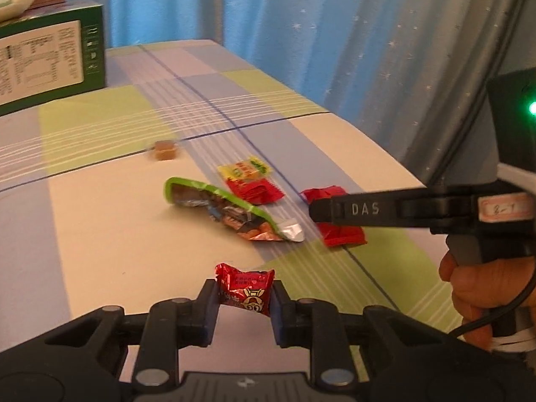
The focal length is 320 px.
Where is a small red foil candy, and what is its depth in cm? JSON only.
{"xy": [246, 287], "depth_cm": 14.8}
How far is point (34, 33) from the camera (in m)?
0.295
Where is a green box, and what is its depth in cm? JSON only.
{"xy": [38, 65], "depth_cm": 32.7}
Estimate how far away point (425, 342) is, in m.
0.072
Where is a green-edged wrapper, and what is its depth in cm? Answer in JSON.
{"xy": [228, 206], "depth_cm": 24.2}
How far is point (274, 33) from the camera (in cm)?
75.3
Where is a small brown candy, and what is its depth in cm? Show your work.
Pixel: (165, 150)
Edges: (150, 151), (177, 149)
Apparent size = √((177 − 150)² + (151 − 149)²) = 27 px
Physical size ≈ 2.8 cm
Distance = focal length × physical size / apparent size = 320 × 2.8 / 27 = 33.2 cm
